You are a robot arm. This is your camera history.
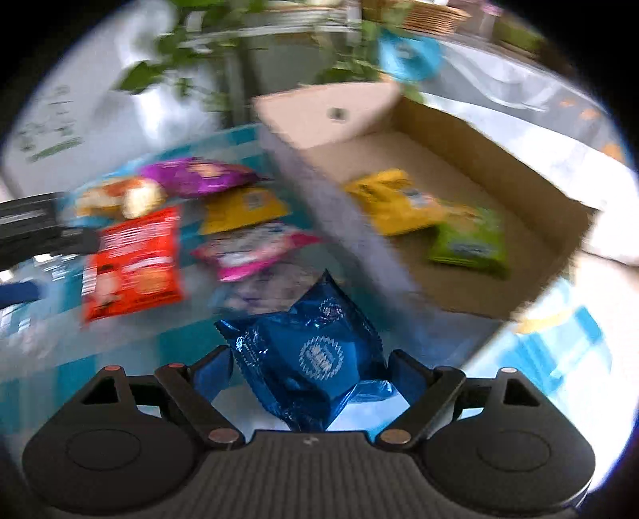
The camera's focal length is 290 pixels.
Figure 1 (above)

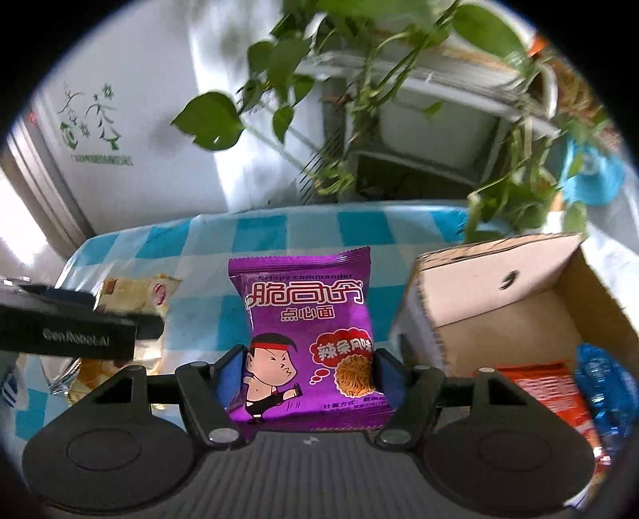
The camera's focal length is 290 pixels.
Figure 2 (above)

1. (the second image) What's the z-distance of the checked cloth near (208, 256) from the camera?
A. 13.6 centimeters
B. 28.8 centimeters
B. 28.8 centimeters
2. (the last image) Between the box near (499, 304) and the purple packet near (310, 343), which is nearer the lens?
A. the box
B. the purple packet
B. the purple packet
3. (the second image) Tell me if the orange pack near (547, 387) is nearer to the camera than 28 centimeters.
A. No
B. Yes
B. Yes
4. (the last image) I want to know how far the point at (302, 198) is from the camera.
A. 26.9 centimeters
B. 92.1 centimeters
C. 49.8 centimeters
C. 49.8 centimeters
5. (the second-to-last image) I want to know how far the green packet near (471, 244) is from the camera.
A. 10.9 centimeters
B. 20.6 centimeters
B. 20.6 centimeters
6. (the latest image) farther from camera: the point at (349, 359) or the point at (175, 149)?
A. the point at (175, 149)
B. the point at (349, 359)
A. the point at (175, 149)
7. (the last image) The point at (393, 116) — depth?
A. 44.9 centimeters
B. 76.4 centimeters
A. 44.9 centimeters
